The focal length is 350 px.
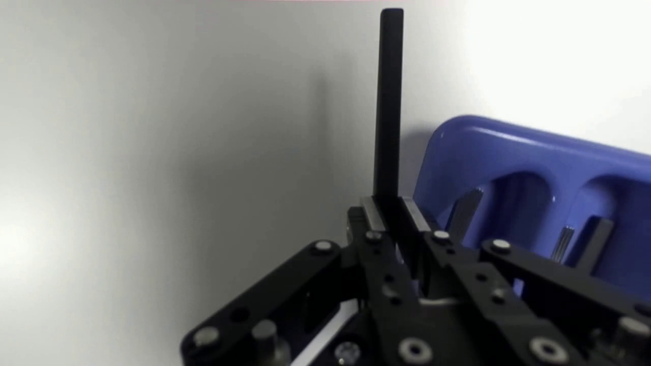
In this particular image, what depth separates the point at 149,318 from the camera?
0.287 metres

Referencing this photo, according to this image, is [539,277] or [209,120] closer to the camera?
[539,277]

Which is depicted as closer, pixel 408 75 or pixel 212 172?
pixel 408 75

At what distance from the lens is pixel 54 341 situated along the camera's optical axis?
304 mm

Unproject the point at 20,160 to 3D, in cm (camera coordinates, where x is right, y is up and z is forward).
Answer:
(-23.5, 1.7, 27.3)

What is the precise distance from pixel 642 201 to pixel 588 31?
0.106m

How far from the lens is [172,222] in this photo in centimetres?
26.6

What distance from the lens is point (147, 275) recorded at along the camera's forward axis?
10.96 inches

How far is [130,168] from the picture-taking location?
0.262 metres

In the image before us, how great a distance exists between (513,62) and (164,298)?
0.303m

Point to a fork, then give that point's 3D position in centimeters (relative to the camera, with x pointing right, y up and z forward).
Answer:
[388, 106], at (3.2, 3.6, 16.4)

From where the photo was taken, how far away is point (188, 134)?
0.250 m

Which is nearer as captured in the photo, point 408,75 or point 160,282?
point 408,75

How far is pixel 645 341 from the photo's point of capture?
8.1 centimetres

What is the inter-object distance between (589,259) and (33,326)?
43.9cm

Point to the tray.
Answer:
(509, 138)

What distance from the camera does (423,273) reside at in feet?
0.415

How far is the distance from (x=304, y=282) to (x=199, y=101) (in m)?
0.185

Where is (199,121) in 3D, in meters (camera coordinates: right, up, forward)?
(-0.086, 0.043, 0.247)

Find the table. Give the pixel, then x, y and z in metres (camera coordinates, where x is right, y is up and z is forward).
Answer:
[127,126], at (-0.141, 0.041, 0.255)
